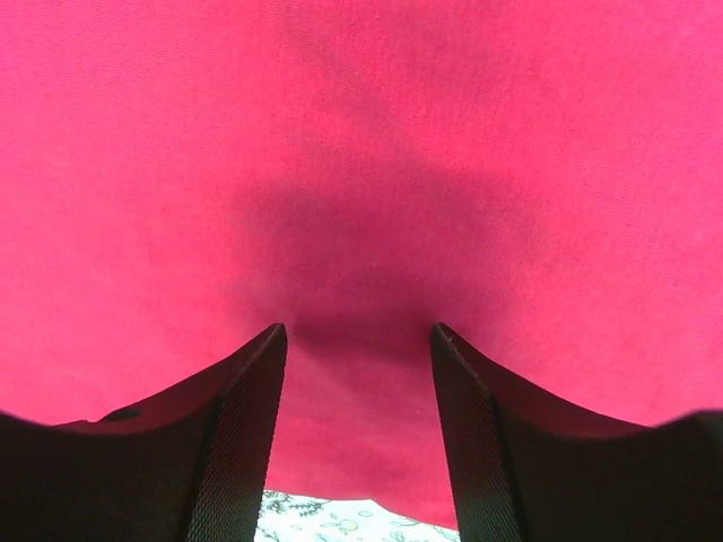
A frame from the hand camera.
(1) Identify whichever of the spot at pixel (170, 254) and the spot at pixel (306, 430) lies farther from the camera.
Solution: spot at pixel (306, 430)
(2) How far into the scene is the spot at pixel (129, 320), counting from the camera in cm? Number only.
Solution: 16.7
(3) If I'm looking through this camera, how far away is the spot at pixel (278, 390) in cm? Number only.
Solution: 13.4
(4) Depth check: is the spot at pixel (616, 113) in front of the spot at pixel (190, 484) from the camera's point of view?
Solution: no
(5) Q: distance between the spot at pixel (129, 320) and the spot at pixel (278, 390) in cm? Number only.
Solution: 7.3
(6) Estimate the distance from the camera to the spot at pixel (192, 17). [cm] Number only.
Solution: 11.2
